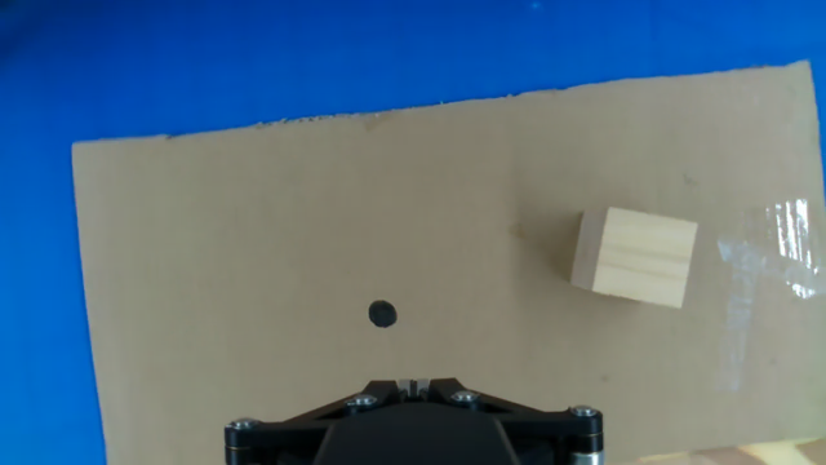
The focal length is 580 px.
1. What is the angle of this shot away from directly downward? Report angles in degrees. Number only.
1
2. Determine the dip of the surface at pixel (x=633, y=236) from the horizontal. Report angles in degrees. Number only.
1
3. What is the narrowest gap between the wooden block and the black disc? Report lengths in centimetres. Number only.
13.4
